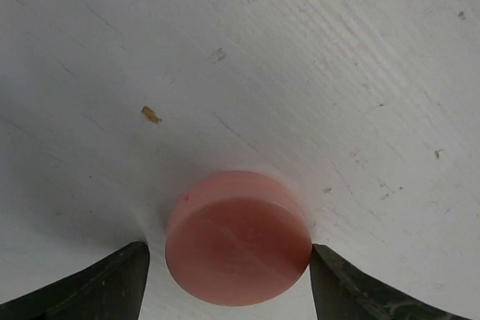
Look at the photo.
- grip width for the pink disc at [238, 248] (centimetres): 5.4
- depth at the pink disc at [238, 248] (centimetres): 13.5
